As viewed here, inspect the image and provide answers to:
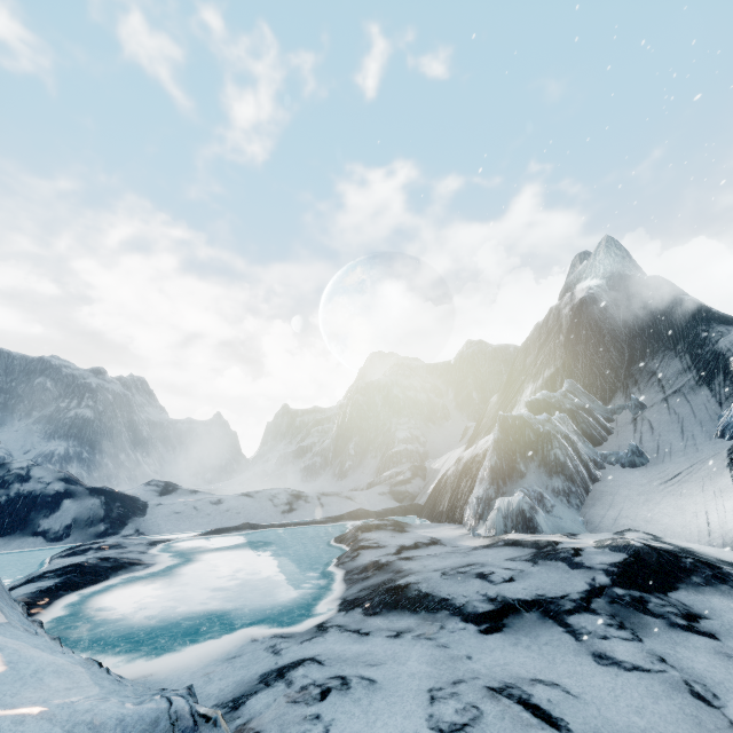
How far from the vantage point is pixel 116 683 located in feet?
19.9

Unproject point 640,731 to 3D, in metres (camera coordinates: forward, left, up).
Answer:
(5.02, -3.76, -5.00)

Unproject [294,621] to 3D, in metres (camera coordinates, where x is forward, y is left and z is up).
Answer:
(10.98, 2.14, -7.63)

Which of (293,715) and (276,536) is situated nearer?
(293,715)

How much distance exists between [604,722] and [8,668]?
8831 millimetres

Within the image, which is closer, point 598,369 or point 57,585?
point 57,585

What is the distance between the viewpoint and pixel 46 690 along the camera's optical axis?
5301 millimetres

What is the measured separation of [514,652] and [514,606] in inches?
65.4

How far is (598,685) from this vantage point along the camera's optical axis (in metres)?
6.14

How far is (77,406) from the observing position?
71500 millimetres

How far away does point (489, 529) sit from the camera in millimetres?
20328

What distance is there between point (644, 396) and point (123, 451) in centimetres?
8431

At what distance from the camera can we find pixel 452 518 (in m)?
25.9

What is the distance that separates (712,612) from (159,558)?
2327cm

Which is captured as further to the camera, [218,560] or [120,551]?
[120,551]

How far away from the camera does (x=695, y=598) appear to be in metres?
8.89

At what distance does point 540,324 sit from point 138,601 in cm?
5010

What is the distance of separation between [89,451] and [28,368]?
25532mm

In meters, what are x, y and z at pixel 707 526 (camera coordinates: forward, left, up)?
(16.02, -14.89, -6.98)

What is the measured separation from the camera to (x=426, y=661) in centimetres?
716

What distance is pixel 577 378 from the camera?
122ft

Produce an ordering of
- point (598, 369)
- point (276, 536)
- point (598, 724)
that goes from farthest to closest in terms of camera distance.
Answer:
point (598, 369) → point (276, 536) → point (598, 724)

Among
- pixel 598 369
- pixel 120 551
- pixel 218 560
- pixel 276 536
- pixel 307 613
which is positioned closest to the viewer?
pixel 307 613
